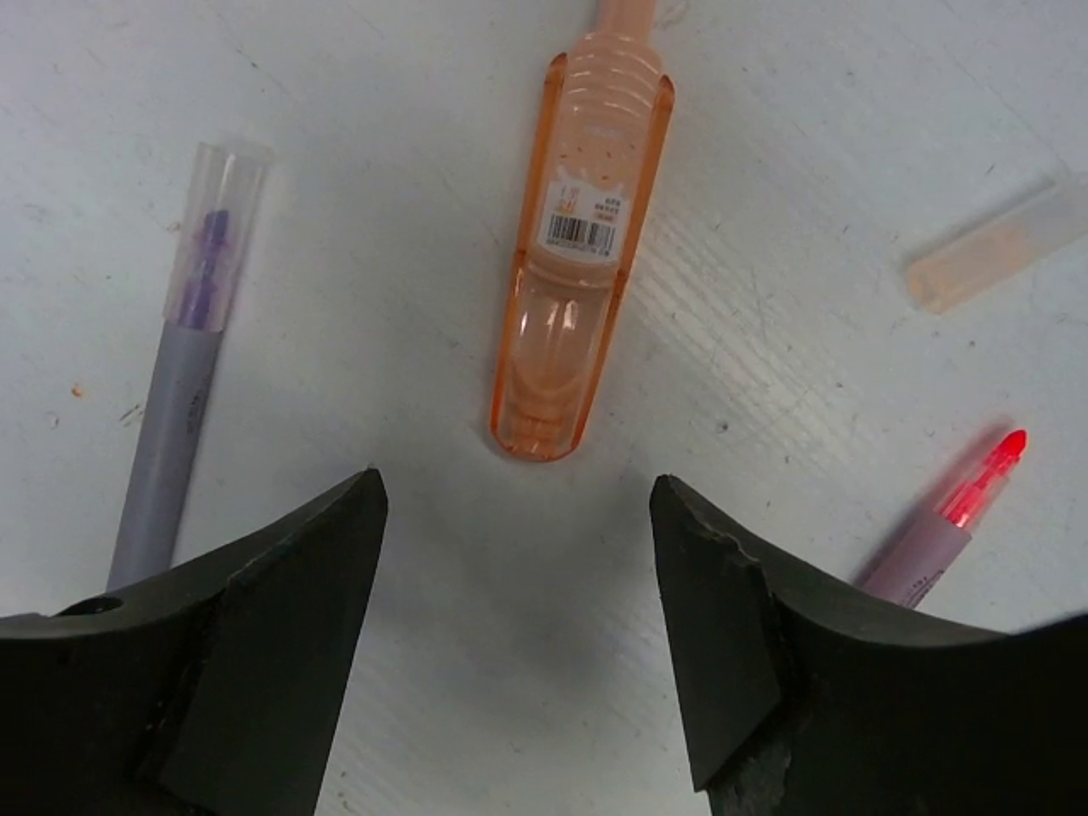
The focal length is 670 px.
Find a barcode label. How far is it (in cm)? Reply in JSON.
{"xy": [572, 233], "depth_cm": 13.6}
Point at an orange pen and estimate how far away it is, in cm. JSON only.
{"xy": [606, 109], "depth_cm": 13.2}
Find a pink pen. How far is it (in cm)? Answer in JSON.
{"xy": [939, 536], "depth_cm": 14.9}
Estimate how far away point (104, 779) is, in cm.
6.1
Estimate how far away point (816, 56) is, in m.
0.139
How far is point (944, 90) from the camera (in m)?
0.140
